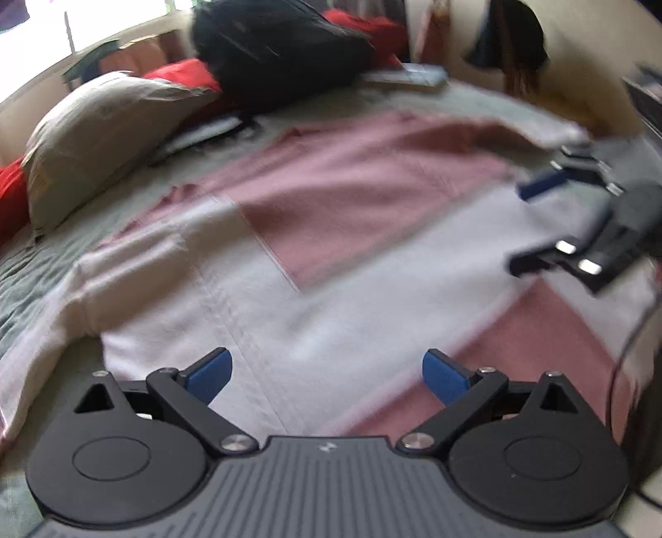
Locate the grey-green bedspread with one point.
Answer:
(37, 273)

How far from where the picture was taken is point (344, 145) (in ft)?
1.149

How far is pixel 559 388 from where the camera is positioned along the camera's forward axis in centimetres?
7.1

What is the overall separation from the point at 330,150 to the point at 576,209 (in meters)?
0.289

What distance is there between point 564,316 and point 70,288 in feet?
1.404

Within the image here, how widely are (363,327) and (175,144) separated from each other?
20.25 inches

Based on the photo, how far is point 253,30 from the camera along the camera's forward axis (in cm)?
44.1

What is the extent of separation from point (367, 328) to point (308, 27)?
0.625 meters

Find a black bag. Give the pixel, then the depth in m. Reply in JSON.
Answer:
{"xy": [281, 54], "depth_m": 0.446}

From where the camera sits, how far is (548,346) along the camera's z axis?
0.155 meters

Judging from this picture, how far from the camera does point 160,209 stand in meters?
0.324

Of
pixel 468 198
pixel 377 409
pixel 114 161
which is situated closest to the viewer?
pixel 377 409

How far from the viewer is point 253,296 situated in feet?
0.684

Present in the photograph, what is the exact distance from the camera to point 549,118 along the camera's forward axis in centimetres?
48.5

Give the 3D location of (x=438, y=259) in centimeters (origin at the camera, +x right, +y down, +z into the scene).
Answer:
(8.0, -1.4, 21.2)

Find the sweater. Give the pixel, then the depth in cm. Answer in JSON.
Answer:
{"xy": [331, 231], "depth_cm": 24.2}

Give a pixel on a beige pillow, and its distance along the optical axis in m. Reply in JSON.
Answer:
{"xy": [99, 136], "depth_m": 0.412}

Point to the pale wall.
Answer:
(579, 45)

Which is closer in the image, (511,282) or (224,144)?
(511,282)

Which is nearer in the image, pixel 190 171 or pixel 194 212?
pixel 194 212

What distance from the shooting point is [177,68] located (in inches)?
27.68

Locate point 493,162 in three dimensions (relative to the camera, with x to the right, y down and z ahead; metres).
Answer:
(0.191, -0.134, 0.300)
